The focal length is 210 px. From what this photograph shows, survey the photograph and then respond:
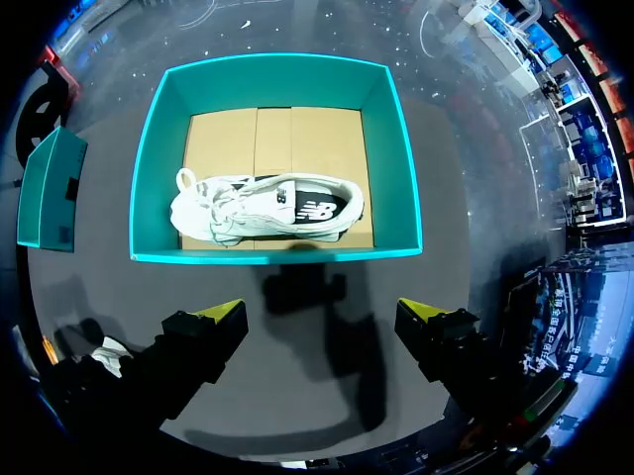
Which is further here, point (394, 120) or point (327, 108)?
point (327, 108)

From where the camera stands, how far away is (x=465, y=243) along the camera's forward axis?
16.45 inches

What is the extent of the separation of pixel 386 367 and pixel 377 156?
424 mm

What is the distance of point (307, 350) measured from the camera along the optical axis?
0.340 m

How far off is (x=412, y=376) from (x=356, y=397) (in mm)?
144

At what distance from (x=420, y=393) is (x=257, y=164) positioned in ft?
2.155

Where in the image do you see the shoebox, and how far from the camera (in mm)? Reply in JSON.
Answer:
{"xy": [150, 148], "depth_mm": 209}

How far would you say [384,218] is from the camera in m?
0.328

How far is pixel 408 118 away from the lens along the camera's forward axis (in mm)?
420

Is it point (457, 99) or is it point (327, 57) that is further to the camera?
point (457, 99)

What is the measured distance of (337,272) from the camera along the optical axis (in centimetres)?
36.1

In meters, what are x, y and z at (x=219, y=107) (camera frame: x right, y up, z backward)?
(-0.194, 0.236, -0.325)

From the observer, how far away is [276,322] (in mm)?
337

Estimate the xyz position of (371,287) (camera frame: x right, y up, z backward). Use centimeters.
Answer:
(9.8, -10.8, -37.0)

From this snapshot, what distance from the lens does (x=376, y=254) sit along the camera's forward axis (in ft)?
0.746

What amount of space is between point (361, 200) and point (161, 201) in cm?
29.5

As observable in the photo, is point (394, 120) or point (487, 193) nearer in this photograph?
point (394, 120)

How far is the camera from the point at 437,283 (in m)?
0.396
